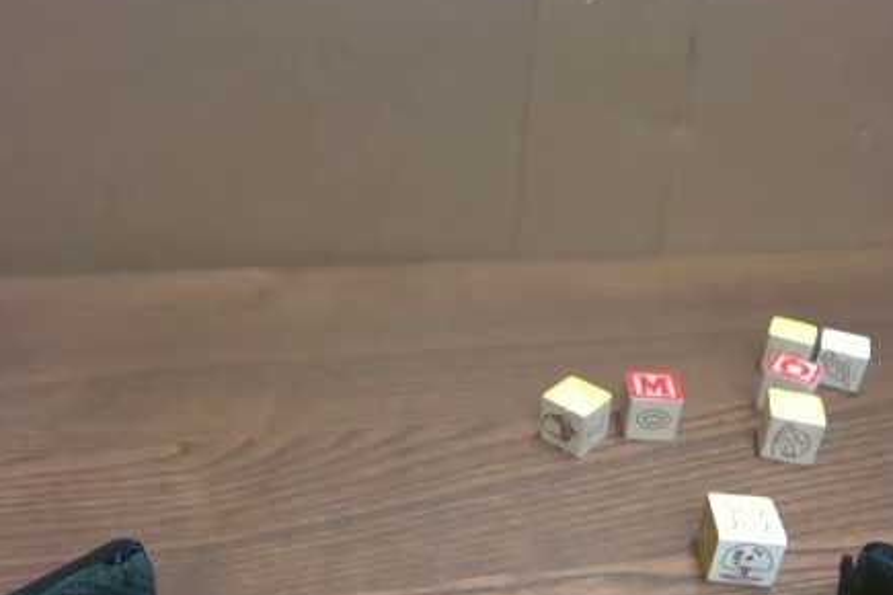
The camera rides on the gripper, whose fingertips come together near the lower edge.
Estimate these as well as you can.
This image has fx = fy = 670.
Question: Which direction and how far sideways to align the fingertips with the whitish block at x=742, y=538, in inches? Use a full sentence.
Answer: The lateral move that lines the hand up with the whitish block at x=742, y=538 is 4.4 inches right.

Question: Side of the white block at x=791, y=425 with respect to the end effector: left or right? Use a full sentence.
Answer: Horizontally, the white block at x=791, y=425 is offset from the gripper to the right.

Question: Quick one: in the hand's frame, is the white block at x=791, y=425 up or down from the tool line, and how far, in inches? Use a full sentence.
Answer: In gripper coordinates, the vertical correction needed to align with the white block at x=791, y=425 is 5.3 inches down.

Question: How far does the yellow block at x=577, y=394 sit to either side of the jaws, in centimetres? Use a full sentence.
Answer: The lateral offset of the yellow block at x=577, y=394 from the gripper fingertips is 5.0 centimetres right.

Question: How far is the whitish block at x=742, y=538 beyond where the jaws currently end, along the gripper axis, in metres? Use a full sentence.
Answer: The axial distance from the jaws to the whitish block at x=742, y=538 is 0.156 metres.

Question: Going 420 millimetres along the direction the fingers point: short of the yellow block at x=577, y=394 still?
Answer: No.

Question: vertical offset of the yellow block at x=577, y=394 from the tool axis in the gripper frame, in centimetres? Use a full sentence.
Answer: The gripper's vertical error to the yellow block at x=577, y=394, expressed in its own frame, is 12.4 centimetres down.

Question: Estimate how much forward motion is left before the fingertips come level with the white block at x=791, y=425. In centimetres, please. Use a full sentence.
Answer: The forward distance from the fingertips along the approach axis to the white block at x=791, y=425 is 24.6 centimetres.

